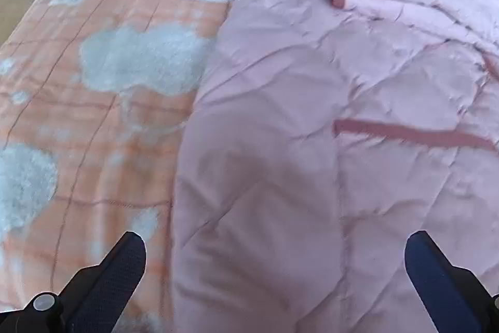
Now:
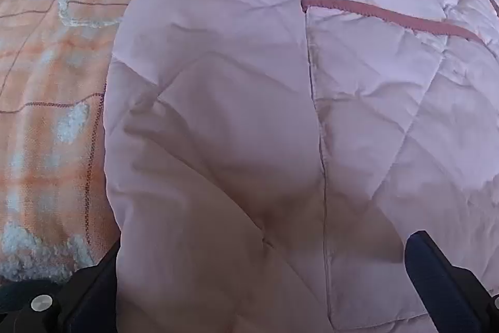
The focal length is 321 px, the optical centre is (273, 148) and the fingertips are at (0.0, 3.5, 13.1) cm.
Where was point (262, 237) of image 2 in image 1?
[294, 323]
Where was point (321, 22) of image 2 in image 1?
[349, 147]
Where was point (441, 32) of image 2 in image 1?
[452, 144]
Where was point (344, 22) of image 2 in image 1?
[368, 147]
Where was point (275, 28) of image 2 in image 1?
[312, 156]
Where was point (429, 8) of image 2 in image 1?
[444, 116]
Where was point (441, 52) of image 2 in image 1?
[449, 165]
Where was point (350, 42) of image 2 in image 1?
[372, 167]
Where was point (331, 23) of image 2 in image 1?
[357, 149]
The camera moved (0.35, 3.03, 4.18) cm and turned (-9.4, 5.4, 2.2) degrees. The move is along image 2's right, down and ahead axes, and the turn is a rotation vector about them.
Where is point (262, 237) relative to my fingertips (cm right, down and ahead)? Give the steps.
Match in image 1: (294, 323)
Lens distortion: too large to triangulate
Depth ≈ 10.9 cm
Right of the camera = (x - centre x) * depth / focal length = (262 - 273) * 10.9 / 321 = -0.4 cm
Down from the camera = (y - centre y) * depth / focal length = (237 - 148) * 10.9 / 321 = 3.0 cm
Offset = (right, down, depth) - fingertips = (-0.4, 3.0, 10.9) - (0.0, 3.5, 13.1) = (-0.4, -0.5, -2.2) cm
Between the fingers? yes
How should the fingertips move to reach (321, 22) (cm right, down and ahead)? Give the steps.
Match in image 1: (349, 147)
Lens distortion: too large to triangulate
Depth ≈ 15.2 cm
Right of the camera ≈ 2.4 cm
Down from the camera ≈ -6.4 cm
Offset = (right, down, depth) - fingertips = (2.4, -6.4, 15.2) - (0.0, 3.5, 13.1) = (2.4, -9.9, 2.1) cm
Between the fingers? no
